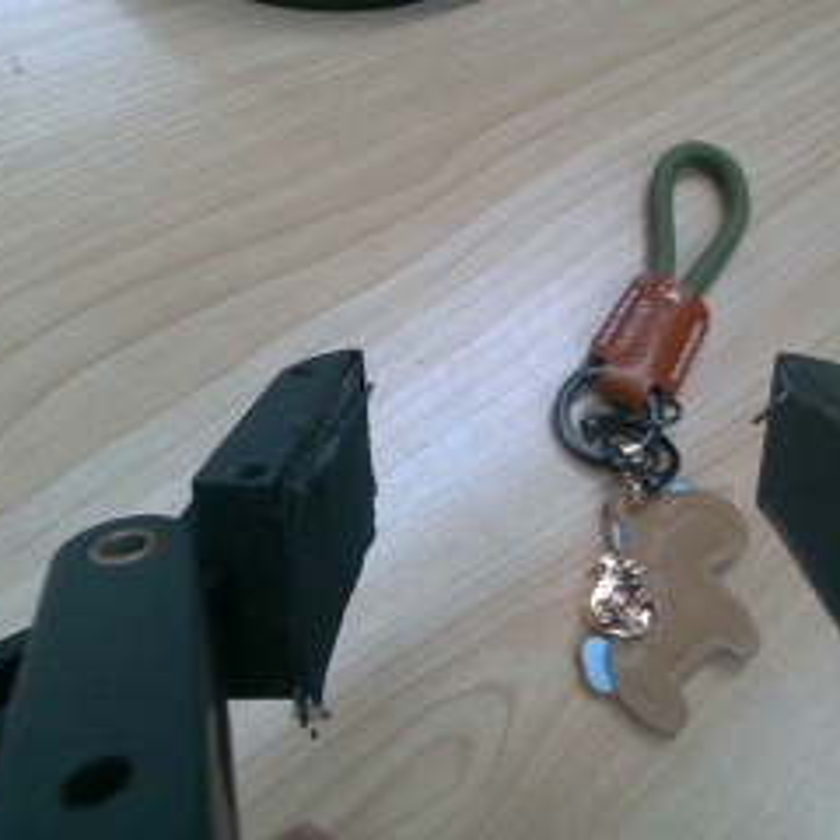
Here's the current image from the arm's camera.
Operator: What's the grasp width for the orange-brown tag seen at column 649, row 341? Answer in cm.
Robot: 2.4 cm wide.
